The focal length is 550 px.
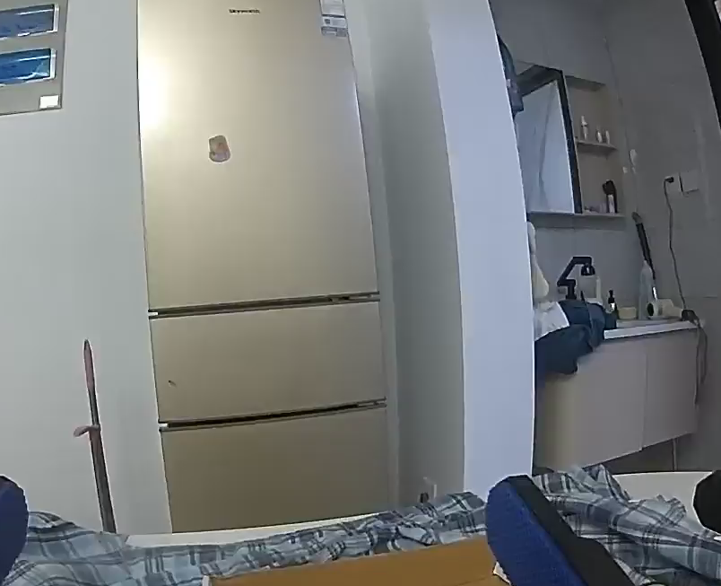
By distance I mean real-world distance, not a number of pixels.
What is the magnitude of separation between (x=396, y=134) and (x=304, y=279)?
2.480 feet

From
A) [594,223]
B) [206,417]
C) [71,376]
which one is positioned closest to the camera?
[206,417]

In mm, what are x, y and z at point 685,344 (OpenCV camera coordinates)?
(1174, 162, 1718)

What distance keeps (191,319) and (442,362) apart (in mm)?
747

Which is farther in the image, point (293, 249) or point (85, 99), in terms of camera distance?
point (85, 99)

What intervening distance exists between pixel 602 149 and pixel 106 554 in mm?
2343

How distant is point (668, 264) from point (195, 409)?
1.955 meters

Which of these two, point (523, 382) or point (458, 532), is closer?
point (458, 532)

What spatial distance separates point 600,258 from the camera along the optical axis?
2.133 meters

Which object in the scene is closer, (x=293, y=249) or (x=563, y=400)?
(x=293, y=249)

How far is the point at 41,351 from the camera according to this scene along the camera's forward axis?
1466 millimetres

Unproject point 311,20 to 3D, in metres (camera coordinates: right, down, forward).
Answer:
(-0.098, -0.686, 1.266)

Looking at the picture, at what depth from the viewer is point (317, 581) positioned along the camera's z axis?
1.202 feet

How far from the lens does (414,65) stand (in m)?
1.570

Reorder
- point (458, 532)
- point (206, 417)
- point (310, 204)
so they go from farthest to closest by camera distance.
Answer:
point (310, 204) > point (206, 417) > point (458, 532)

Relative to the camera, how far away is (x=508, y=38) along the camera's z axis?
2.047 m

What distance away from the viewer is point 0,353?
1.422 m

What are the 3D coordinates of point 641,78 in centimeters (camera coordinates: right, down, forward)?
(129.1, -94.3, 210.3)

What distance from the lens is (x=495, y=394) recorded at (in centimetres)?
147.5

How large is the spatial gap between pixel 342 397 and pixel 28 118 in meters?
1.309

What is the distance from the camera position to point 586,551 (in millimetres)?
83

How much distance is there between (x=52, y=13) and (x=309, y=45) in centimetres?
100.0

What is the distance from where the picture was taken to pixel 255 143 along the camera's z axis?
3.966 feet
